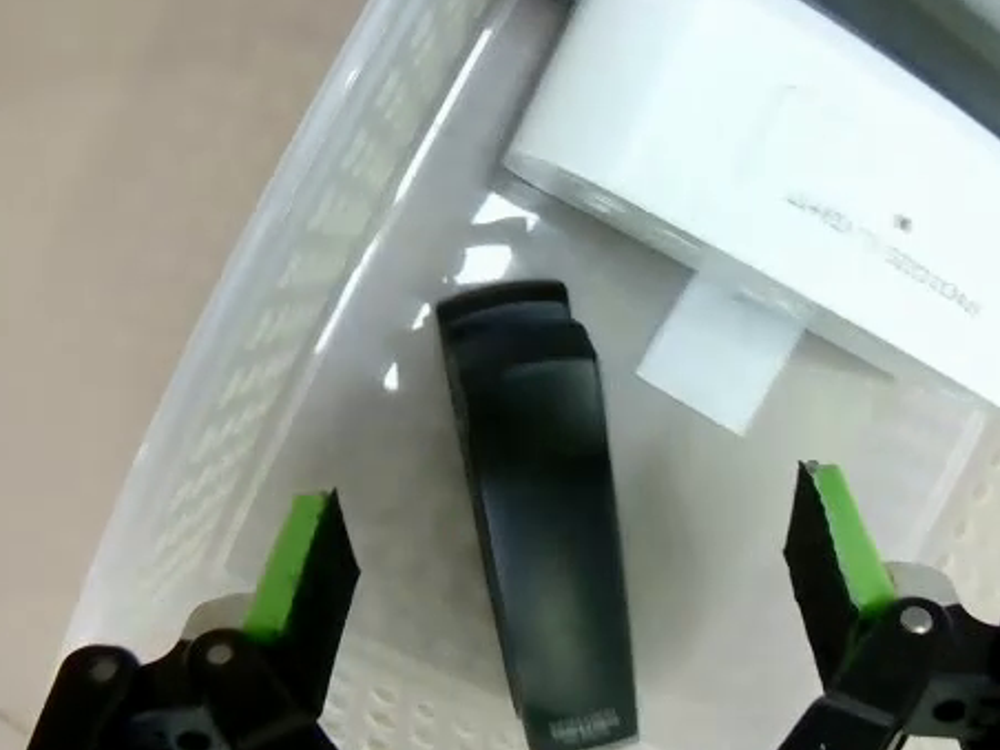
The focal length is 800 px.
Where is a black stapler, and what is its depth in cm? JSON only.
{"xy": [543, 547], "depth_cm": 16.6}
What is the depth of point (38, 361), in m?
0.195
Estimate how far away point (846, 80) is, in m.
0.130
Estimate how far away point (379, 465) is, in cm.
20.3
